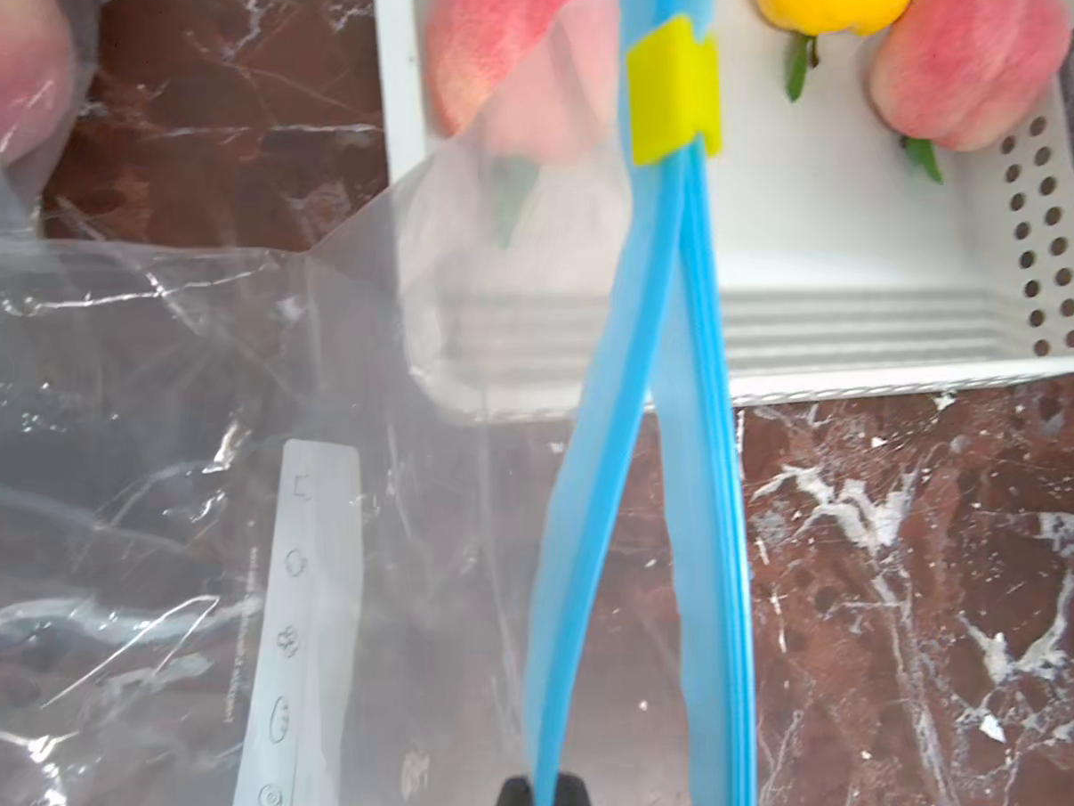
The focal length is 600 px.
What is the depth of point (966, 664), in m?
0.31
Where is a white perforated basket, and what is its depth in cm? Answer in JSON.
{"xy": [895, 283], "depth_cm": 31.9}
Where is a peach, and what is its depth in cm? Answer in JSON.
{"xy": [972, 53], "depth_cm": 27.4}
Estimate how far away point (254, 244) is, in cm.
24.5
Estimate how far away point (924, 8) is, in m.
0.28
